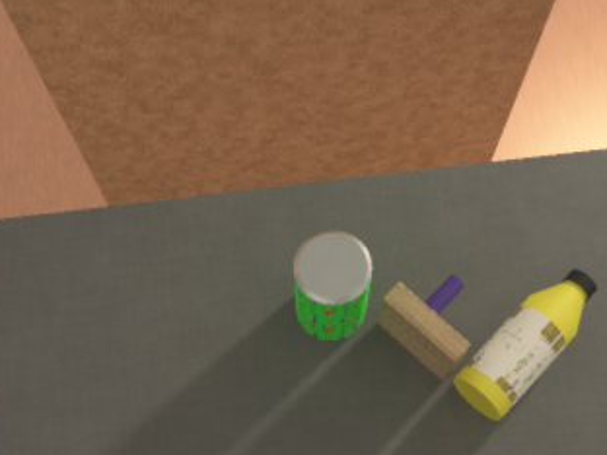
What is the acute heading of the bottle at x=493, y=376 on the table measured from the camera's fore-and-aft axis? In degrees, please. 45
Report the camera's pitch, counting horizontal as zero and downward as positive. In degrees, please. 68
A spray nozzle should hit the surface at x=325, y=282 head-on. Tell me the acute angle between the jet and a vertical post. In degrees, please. 0
